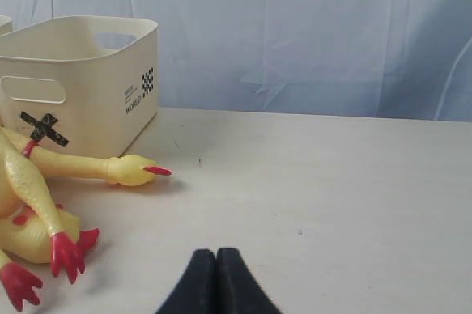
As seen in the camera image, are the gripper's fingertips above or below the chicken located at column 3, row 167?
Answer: below
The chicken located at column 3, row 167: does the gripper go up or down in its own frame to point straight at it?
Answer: down
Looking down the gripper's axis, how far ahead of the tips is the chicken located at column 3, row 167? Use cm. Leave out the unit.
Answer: 24.5
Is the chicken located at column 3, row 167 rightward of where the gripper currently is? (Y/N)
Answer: N
